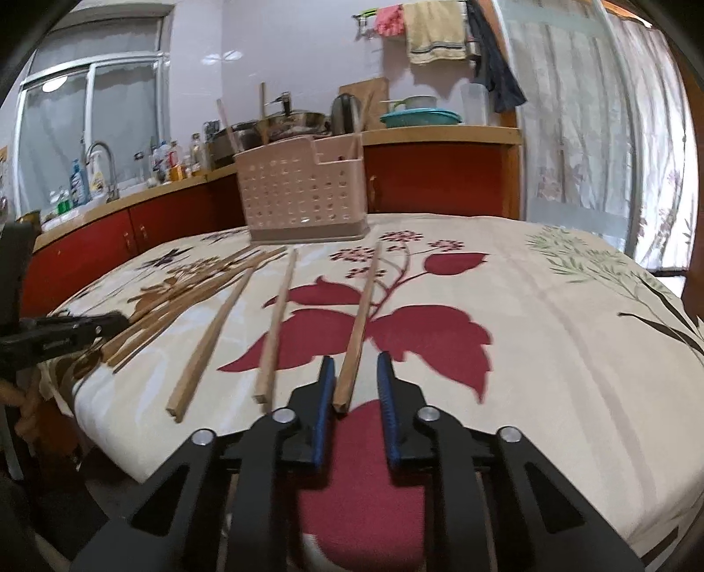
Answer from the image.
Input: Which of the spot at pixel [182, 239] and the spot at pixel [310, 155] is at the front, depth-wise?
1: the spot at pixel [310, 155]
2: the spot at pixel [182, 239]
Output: 1
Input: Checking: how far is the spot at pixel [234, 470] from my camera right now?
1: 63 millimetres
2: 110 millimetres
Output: 1
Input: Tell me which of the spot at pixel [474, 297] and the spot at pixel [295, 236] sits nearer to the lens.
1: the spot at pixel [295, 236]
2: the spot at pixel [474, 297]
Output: 2
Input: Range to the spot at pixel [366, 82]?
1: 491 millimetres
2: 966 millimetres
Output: 2
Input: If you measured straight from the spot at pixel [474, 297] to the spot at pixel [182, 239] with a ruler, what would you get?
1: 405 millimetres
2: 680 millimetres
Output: 2
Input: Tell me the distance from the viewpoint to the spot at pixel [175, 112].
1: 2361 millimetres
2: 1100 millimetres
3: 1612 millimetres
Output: 2
